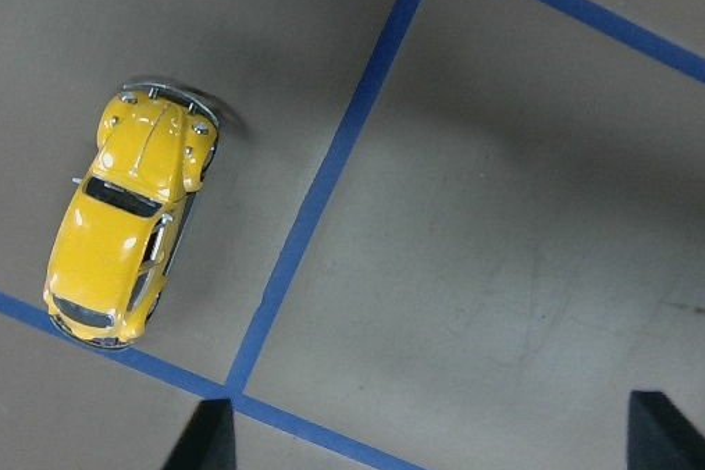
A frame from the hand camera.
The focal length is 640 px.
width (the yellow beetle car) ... 49 millimeters
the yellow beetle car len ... 122 millimeters
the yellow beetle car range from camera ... 263 millimeters
